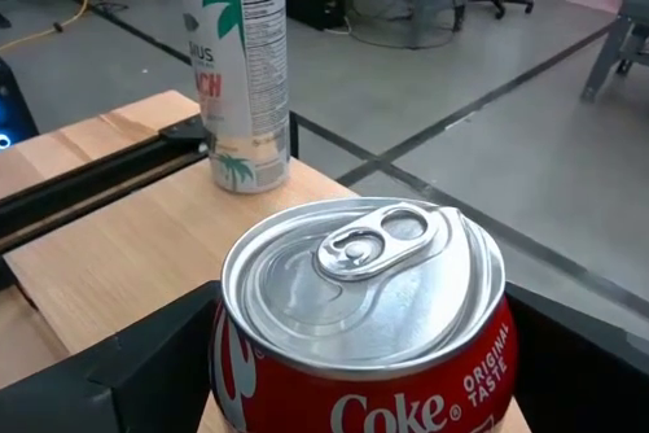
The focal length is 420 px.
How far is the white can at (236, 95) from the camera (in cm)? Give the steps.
Physical span ≈ 5.4 cm
Endpoints: (199, 97), (288, 94)
Span in pixels = √((288 - 199)² + (97 - 94)²) = 89 px
Distance = focal length × physical span / span in pixels = 420 × 5.4 / 89 = 25.5 cm
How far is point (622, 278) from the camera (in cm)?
141.7
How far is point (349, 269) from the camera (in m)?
0.08
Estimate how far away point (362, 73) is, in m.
2.58
